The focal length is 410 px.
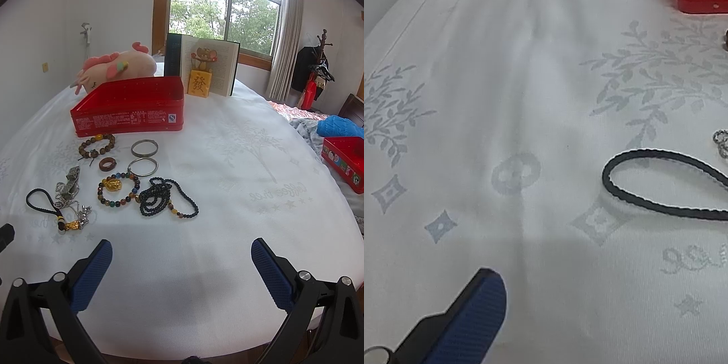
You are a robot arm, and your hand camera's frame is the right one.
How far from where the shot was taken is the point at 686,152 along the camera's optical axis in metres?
0.23

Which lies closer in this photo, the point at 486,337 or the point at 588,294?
the point at 486,337

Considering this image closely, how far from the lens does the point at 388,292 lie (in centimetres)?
23.8

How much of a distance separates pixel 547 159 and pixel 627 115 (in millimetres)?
59

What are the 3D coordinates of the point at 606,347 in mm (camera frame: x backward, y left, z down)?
(-179, -24, 76)

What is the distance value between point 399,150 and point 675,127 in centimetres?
21.1

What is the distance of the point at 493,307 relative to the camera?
10.9 cm

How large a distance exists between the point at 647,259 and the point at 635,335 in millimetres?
40

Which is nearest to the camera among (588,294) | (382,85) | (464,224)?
(588,294)

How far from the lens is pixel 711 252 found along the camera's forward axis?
0.19 meters

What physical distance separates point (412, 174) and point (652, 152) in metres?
0.17

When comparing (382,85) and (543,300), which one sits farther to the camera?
(382,85)

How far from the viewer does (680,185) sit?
0.22 m

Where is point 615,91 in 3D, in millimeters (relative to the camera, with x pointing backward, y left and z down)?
(-278, -47, -62)

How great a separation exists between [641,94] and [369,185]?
216mm

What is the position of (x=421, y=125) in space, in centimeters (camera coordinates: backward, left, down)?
(-32.5, 10.4, -4.3)

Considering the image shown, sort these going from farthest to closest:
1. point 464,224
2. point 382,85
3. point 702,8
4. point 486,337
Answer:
1. point 382,85
2. point 702,8
3. point 464,224
4. point 486,337

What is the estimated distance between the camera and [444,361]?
3.34 inches

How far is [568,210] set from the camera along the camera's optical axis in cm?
23.1

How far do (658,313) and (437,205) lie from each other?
15.7 cm

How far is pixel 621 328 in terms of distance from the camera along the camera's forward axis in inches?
7.16

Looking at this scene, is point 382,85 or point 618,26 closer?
point 618,26

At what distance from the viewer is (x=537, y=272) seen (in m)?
0.21
